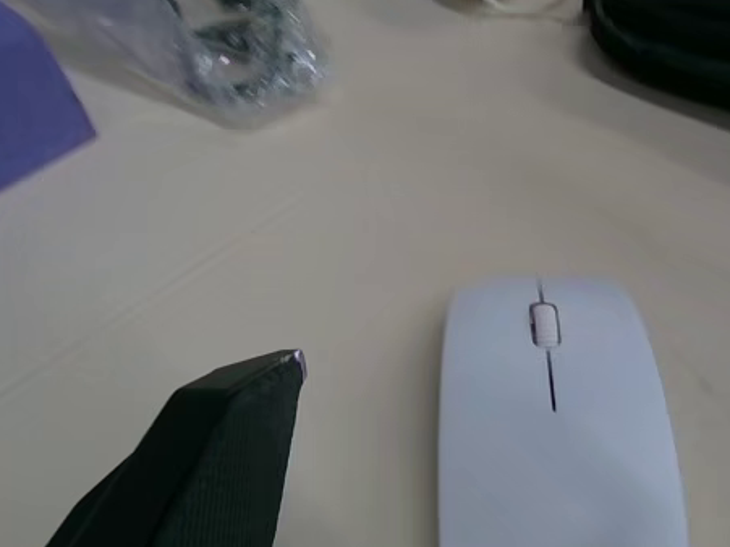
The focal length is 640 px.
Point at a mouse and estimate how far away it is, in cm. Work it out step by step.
Pixel: (562, 473)
Endpoints: (437, 483), (682, 483)
Span in pixels = 682 − 437 = 245 px
True span ≈ 5.8 cm
Depth = focal length × true span ÷ span in pixels = 640 × 5.8 ÷ 245 = 15.2 cm
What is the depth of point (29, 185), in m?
0.276
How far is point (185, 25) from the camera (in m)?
0.284
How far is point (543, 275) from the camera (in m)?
0.204
